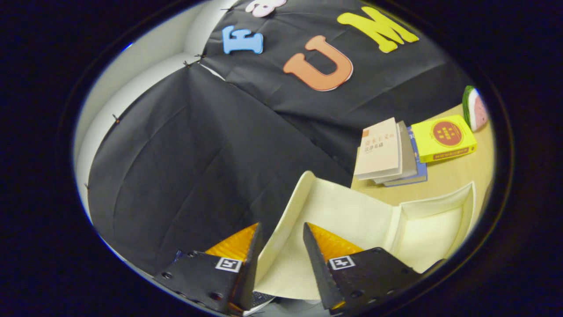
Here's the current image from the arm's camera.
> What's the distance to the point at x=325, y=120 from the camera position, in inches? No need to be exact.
32 in.
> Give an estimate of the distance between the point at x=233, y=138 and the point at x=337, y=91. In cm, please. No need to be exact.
69 cm.
